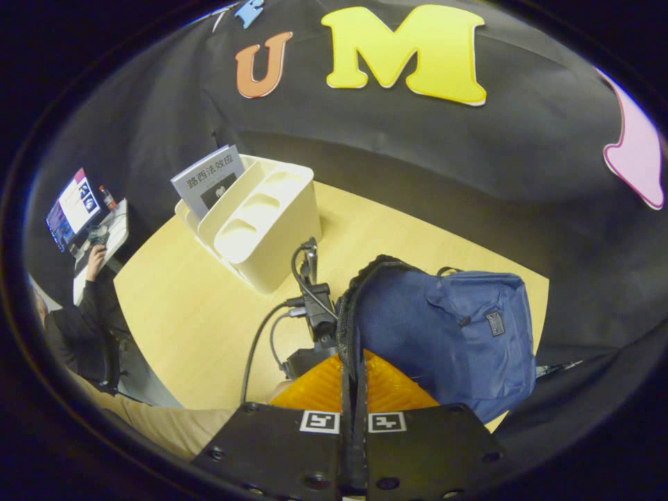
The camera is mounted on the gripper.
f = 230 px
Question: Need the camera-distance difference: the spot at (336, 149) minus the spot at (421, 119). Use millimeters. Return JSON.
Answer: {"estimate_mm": 211}

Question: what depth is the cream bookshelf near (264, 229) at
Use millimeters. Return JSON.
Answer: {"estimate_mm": 378}

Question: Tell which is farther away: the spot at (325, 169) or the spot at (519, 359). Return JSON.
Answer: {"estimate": "spot at (325, 169)"}

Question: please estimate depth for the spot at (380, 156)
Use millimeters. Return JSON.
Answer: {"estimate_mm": 491}

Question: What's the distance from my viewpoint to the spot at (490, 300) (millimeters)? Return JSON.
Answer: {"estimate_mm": 343}

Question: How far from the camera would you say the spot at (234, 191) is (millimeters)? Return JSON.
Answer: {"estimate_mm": 459}

